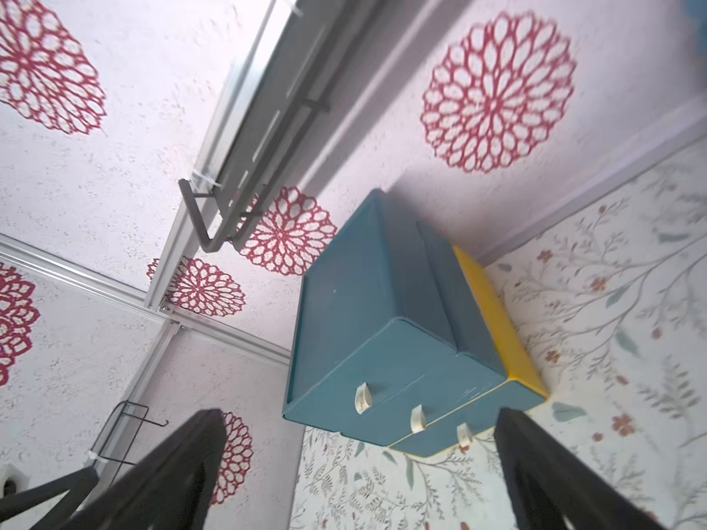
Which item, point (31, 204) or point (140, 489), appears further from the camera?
point (31, 204)

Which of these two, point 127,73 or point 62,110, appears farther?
point 62,110

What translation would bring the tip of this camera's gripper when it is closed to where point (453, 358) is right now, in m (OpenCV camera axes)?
(0.087, 0.029, 0.168)

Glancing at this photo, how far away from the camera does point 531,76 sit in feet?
1.083

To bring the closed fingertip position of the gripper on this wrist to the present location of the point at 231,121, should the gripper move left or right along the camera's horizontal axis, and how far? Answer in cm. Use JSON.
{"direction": "left", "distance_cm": 15.5}

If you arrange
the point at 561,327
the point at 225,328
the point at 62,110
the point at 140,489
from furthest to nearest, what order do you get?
the point at 225,328 → the point at 62,110 → the point at 561,327 → the point at 140,489

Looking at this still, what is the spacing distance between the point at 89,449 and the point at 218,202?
498 millimetres

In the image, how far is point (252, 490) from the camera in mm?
687

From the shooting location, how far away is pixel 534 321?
0.371 metres

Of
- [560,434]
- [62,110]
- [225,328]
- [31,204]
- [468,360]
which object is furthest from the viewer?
[225,328]

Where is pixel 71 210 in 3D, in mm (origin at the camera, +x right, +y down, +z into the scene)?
(-506, -92, 540)

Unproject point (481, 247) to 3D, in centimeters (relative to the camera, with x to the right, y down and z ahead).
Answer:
(22.0, -2.8, 50.1)

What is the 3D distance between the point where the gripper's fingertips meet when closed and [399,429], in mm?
288

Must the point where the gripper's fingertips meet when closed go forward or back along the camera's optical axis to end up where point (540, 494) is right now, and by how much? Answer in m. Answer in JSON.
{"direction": "back", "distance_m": 0.017}

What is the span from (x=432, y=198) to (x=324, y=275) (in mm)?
204

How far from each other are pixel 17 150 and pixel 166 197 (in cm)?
21.9

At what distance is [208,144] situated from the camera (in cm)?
39.4

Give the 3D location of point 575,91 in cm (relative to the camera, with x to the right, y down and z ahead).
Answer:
(25.9, -18.8, 33.4)

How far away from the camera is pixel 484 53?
1.052 feet

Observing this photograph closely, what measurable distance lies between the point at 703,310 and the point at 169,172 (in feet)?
2.133

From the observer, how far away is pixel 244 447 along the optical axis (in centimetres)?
71.9

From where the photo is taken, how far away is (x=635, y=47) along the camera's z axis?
29.9 centimetres

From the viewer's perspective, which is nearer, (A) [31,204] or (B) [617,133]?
(B) [617,133]

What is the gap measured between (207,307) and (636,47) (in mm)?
845

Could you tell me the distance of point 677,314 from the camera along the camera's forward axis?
263 mm

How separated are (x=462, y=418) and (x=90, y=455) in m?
0.648

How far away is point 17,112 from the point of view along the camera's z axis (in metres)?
0.422
